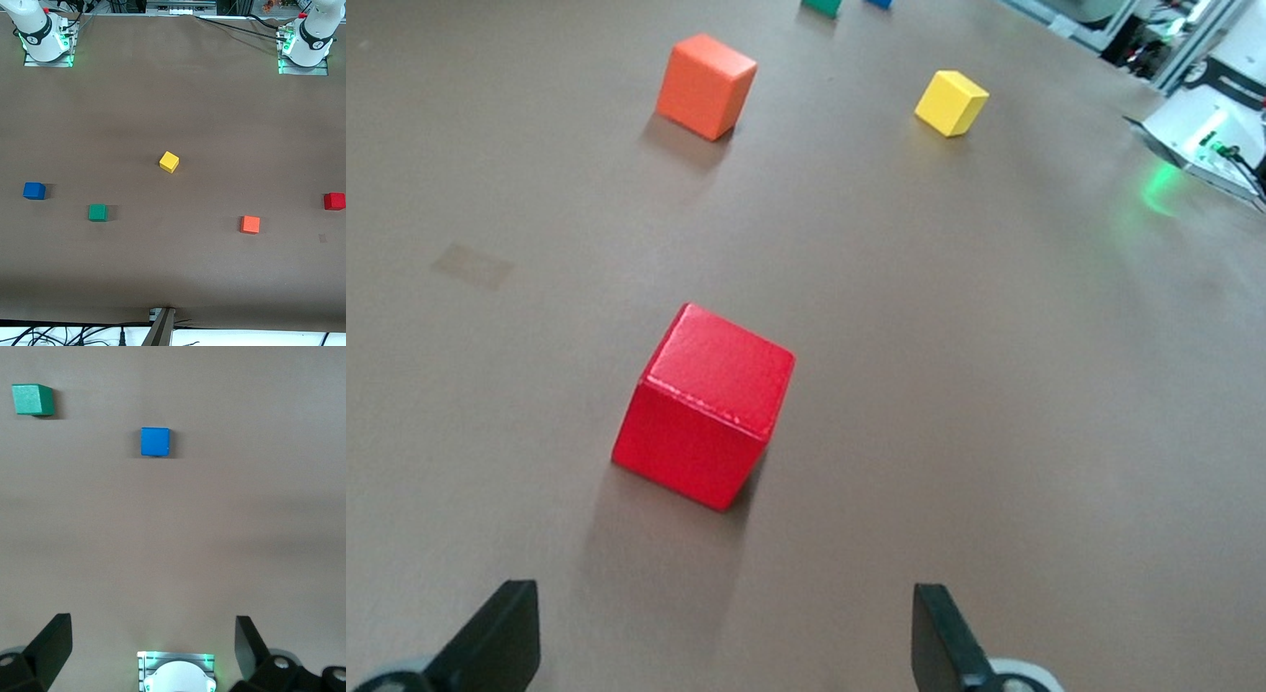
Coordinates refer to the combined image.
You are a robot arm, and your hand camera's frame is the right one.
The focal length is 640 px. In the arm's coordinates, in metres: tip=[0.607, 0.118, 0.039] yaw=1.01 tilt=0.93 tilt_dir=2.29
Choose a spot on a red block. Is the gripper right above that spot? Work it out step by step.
Red block: pixel (705, 405)
Going straight down, the gripper lands at: (676, 669)
Offset right in the image ≈ -0.008 m (as if seen from straight overhead; perspective puts the point's pixel right of the landing spot)
Offset up in the image ≈ 0.068 m
Image right, in the arm's axes = (cos(yaw), sin(yaw)) = (cos(1.01), sin(1.01)) = (0.532, 0.847)
Image up, in the arm's axes = (-sin(yaw), cos(yaw)) = (-0.847, 0.532)
Move = offset right * image right + offset up * image up = -0.008 * (0.532, 0.847) + 0.068 * (-0.847, 0.532) = (-0.062, 0.029) m
New position = tip + move = (0.607, 0.118) + (-0.062, 0.029) = (0.545, 0.147) m
Length of the move = sqrt((-0.062)^2 + 0.029^2) = 0.068 m
Lined up (within 0.02 m)? 0.068 >= 0.02, so no
